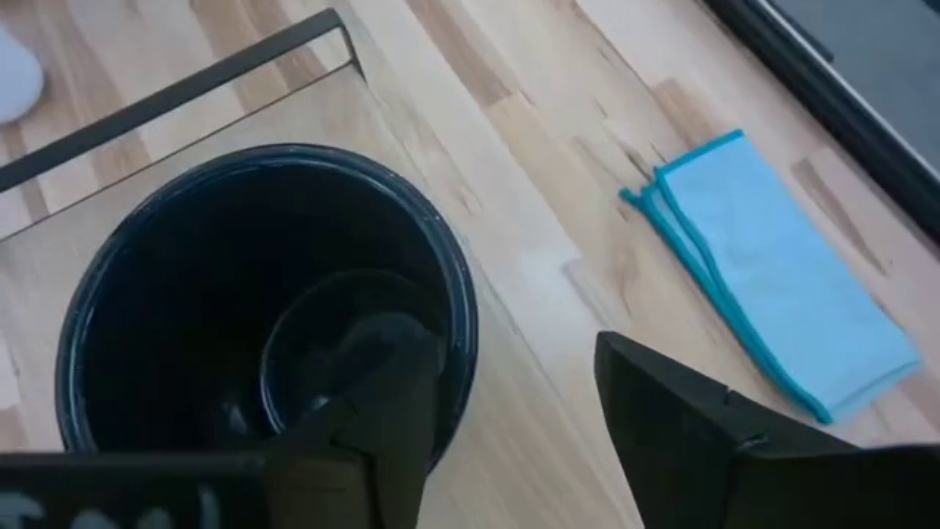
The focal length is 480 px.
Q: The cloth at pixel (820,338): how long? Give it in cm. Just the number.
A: 20.1
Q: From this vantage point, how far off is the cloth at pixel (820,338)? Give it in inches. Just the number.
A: 12.5
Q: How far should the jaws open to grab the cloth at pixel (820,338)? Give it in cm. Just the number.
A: 9.3
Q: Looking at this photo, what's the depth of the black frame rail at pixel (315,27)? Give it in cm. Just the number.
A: 21.0
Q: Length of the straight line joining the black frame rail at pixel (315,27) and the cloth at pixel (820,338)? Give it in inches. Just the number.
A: 14.1
